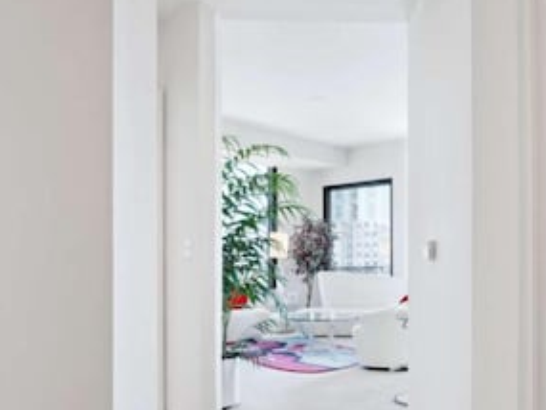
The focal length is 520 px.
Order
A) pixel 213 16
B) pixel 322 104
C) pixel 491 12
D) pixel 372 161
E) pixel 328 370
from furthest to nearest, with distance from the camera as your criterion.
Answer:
1. pixel 372 161
2. pixel 322 104
3. pixel 328 370
4. pixel 213 16
5. pixel 491 12

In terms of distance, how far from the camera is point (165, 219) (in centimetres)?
348

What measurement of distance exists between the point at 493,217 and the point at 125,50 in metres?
1.36

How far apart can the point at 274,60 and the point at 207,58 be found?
4.96ft

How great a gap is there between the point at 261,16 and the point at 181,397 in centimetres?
243

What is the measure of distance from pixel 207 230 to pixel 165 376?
99 centimetres

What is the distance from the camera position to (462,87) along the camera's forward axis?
2102 millimetres

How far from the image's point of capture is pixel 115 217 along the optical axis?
1702 mm

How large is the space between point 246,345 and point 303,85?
109 inches

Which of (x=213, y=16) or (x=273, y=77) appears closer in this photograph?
(x=213, y=16)

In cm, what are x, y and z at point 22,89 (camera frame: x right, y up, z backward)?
(-63, 30, -157)

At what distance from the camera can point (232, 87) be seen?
5.68 m

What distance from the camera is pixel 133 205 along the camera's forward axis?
6.12 ft

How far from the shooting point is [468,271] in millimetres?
1952

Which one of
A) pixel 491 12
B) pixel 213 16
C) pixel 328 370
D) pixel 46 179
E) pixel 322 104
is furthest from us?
pixel 322 104

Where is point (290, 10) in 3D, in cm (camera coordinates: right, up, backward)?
(14, 119, -338)

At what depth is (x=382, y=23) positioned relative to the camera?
3.78 m

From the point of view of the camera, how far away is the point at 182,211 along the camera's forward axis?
334cm

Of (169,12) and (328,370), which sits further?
(328,370)

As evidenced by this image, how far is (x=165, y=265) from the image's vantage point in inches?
137

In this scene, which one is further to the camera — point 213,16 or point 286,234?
point 286,234

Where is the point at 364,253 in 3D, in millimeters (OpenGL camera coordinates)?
(1521, -800, -8305)

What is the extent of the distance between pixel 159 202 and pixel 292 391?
6.46 ft
